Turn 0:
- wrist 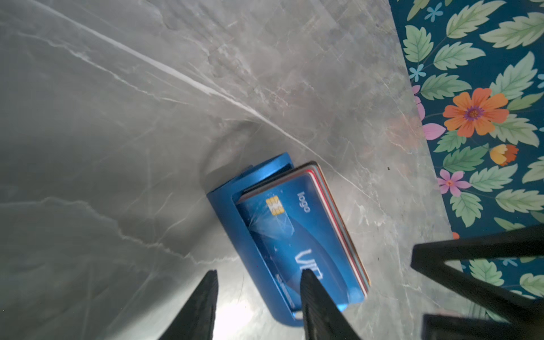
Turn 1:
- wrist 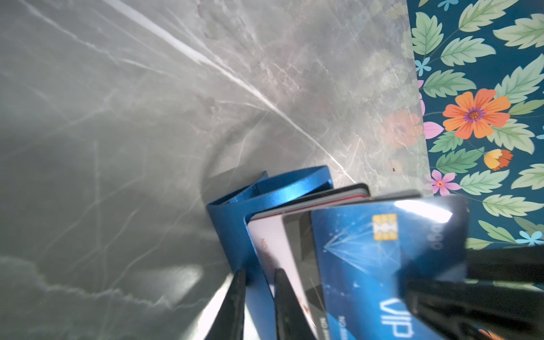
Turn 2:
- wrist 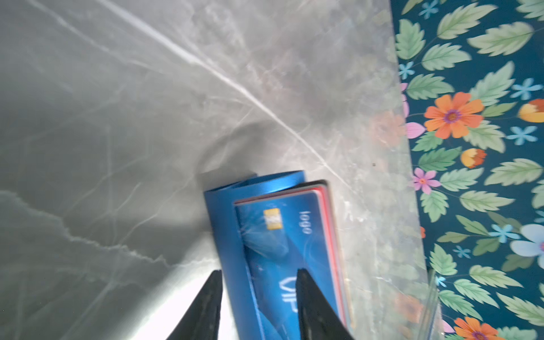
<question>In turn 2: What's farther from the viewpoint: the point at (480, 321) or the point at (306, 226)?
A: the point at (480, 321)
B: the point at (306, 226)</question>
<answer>A</answer>
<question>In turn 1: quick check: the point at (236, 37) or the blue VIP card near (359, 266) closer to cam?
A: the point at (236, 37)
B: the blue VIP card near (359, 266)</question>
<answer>B</answer>
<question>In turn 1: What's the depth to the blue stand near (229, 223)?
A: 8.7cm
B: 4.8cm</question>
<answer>A</answer>
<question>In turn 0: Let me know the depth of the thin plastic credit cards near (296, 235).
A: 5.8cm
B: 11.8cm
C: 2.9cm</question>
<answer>B</answer>
